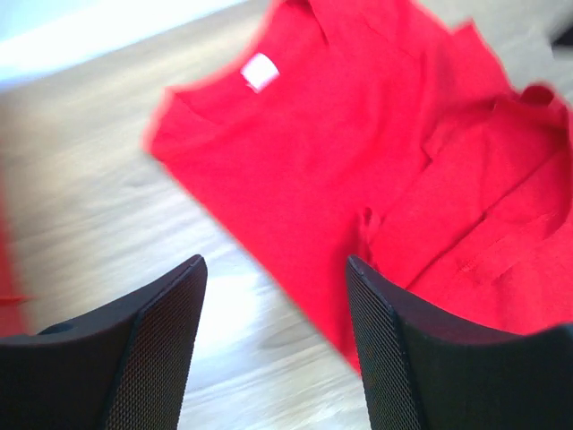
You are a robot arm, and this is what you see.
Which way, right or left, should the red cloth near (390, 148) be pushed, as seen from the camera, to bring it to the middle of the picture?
left
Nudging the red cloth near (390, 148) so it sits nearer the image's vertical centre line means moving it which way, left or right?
left
